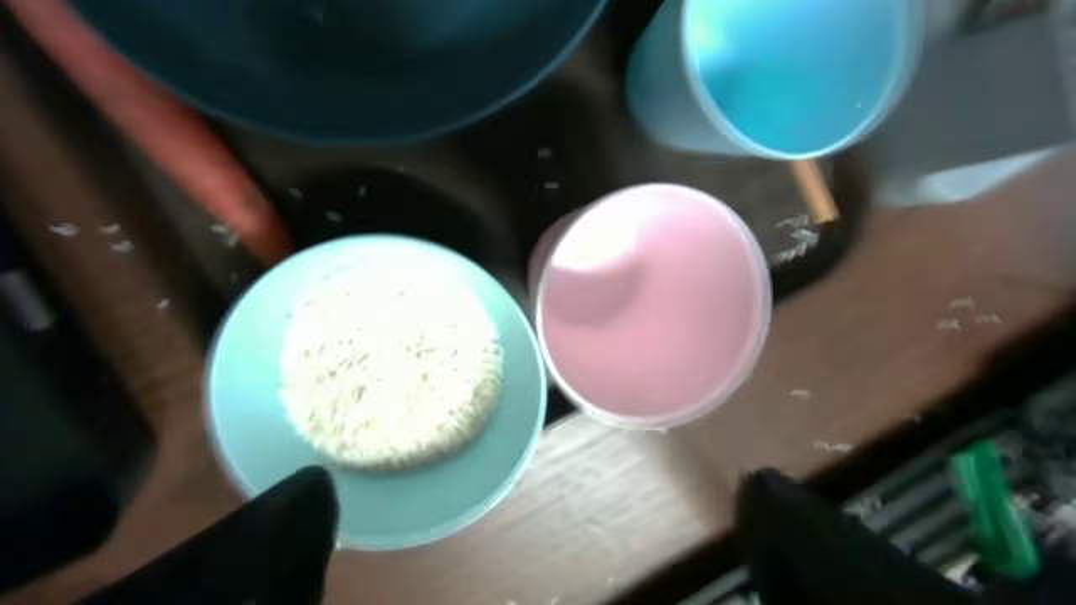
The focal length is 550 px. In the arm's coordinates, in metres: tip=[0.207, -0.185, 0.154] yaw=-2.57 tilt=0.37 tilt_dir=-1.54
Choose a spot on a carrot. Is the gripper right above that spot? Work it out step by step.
Carrot: pixel (147, 115)
Spot straight below the gripper: (476, 339)
Gap right in the picture ≈ -0.116 m
Gap up in the picture ≈ 0.083 m
Picture right, in the arm's axes = (cos(yaw), sin(yaw)) = (cos(-2.57), sin(-2.57)) = (-0.841, -0.541)
Picture up, in the arm's axes = (-sin(yaw), cos(yaw)) = (0.541, -0.841)
Move = gap right · picture right + gap up · picture up = -0.116 · (-0.841, -0.541) + 0.083 · (0.541, -0.841) = (0.142, -0.007) m
Target = tip + move = (0.207, -0.185) + (0.142, -0.007) = (0.349, -0.192) m
Length of the move = √(0.142² + (-0.007)²) = 0.142 m
Lined up (within 0.02 m)? 0.142 ≥ 0.02, so no
